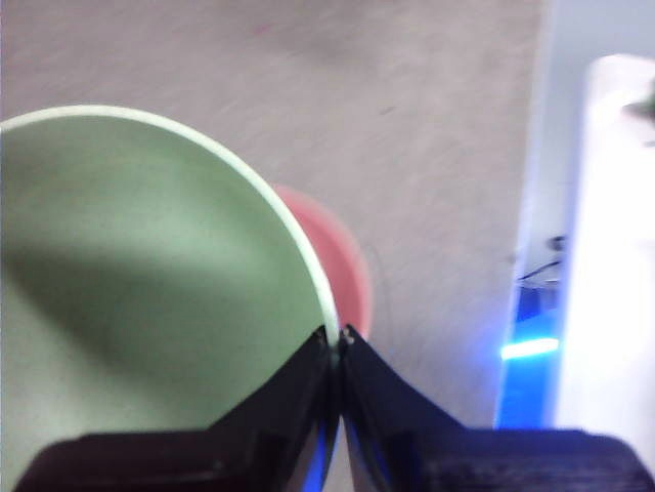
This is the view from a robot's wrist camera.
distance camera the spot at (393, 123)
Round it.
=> The spot at (393, 123) sits about 0.41 m away.
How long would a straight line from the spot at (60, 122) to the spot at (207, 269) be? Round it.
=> Around 0.06 m, point to point.
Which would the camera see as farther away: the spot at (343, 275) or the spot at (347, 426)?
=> The spot at (343, 275) is the more distant one.
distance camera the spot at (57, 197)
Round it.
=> Approximately 0.15 m.
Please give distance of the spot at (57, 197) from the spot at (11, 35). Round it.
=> It's about 0.38 m.
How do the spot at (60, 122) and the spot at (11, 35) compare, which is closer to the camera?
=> The nearer one is the spot at (60, 122).
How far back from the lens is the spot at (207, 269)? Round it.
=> Maybe 0.16 m.
